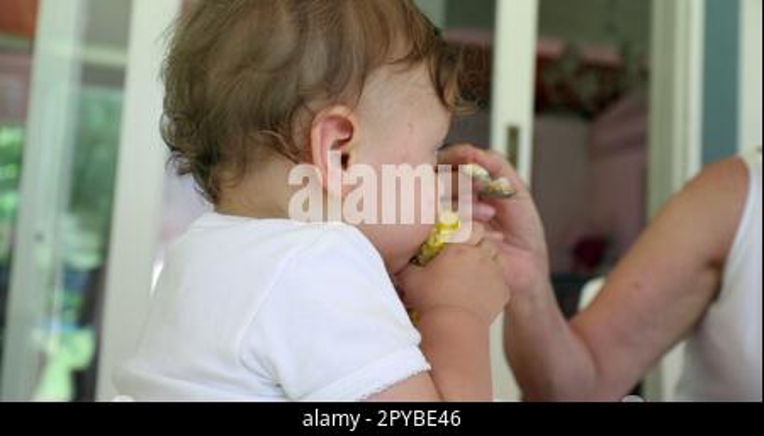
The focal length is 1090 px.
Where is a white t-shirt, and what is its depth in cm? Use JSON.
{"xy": [272, 316], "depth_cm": 60.5}
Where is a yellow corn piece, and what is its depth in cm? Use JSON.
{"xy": [438, 238], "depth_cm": 72.2}
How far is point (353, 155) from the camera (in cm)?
68.3
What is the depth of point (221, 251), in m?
0.64
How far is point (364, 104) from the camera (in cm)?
68.1
